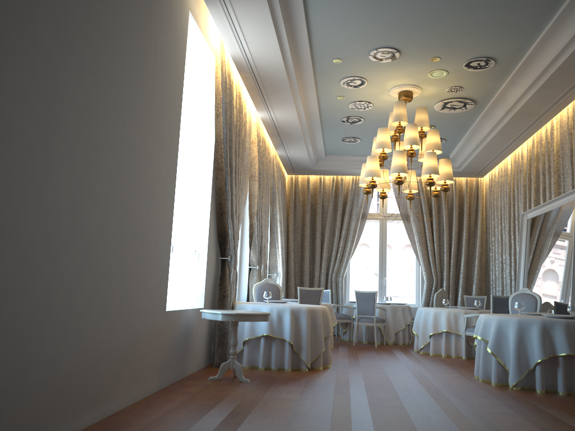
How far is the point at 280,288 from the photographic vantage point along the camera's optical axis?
848 cm

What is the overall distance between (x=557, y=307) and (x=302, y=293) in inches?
154

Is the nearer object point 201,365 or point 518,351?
point 518,351

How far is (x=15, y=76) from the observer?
268cm

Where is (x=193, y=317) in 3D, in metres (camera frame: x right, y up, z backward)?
(-1.12, -1.22, -5.95)

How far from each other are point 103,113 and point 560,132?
7480 mm

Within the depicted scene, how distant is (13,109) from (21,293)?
1011 mm

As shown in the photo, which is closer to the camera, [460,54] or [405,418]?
[405,418]

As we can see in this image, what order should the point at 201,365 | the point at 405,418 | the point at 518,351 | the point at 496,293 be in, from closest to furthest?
1. the point at 405,418
2. the point at 518,351
3. the point at 201,365
4. the point at 496,293

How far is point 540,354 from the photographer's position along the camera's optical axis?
18.6 feet

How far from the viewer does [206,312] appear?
5.58 m

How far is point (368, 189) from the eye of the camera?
7.98m

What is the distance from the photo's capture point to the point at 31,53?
2.81 metres

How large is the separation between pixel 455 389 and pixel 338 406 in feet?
6.01

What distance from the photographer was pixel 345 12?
19.4 feet

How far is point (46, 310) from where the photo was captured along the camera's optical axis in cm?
301

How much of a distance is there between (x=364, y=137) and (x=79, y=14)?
787 cm

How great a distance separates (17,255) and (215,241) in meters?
4.19

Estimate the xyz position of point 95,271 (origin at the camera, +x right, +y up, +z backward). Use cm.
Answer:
(-138, -41, -360)

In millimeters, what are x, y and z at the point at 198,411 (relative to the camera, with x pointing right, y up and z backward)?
(-739, -1625, -4135)

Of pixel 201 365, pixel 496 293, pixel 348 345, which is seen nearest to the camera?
pixel 201 365

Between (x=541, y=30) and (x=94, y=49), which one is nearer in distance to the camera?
(x=94, y=49)

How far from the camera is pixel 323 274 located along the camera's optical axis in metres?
12.5
